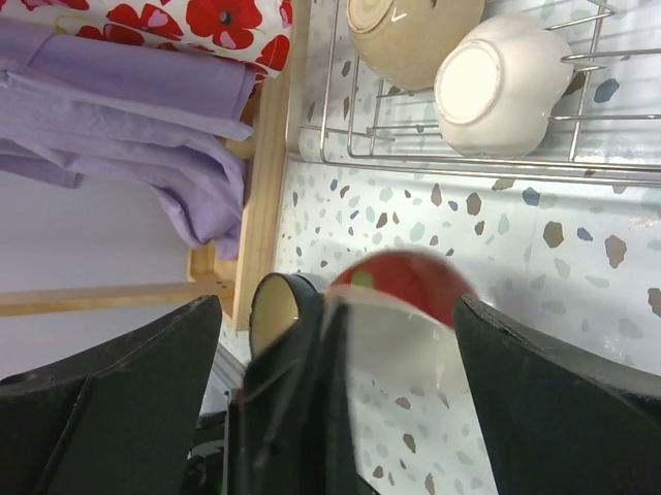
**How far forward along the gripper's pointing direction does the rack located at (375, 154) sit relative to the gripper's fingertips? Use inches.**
11.1 in from the fingertips.

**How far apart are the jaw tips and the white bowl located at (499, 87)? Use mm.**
It's 187 mm.

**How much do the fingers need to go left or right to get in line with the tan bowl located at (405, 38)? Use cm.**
5.1 cm right, more or less.

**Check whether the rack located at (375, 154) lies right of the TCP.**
yes

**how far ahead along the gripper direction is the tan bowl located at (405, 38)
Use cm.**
23.5 cm from the fingertips.

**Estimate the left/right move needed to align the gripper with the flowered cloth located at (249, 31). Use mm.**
Roughly 74 mm left for the flowered cloth located at (249, 31).

